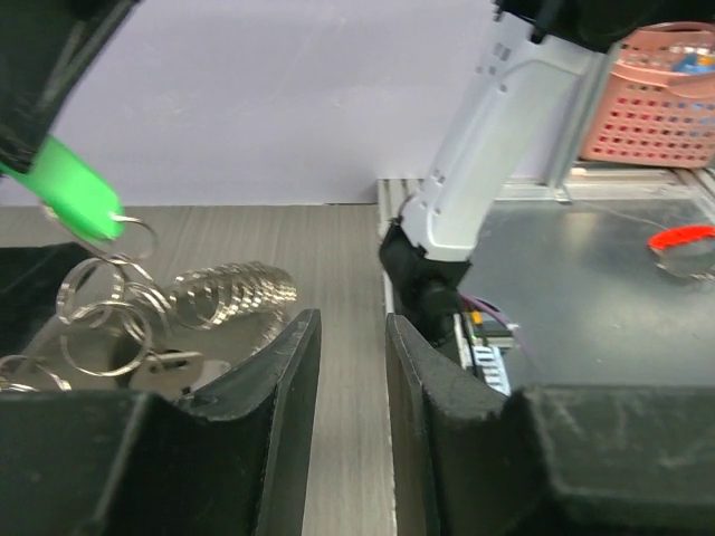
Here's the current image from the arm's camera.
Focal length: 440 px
Question: Do I correct left or right to get aligned with the small green-tagged metal key?
Answer: left

